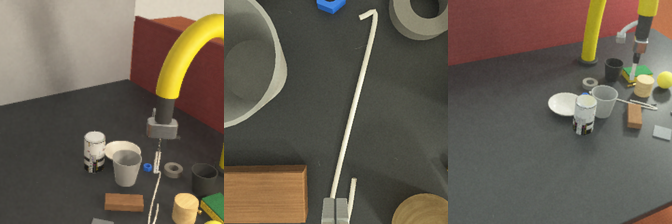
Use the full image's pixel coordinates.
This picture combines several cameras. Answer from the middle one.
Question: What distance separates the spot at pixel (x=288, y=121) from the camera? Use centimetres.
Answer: 24.1 centimetres or so.

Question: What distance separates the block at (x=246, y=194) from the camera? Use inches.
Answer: 8.7 inches or so.

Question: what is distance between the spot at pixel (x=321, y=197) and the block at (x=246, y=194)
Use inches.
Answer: I get 2.7 inches.

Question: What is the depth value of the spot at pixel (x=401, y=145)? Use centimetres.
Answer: Roughly 24.1 centimetres from the viewpoint.

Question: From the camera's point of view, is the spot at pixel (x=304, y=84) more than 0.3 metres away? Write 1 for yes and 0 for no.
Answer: 0

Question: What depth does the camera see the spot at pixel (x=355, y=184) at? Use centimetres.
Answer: 24.0 centimetres.

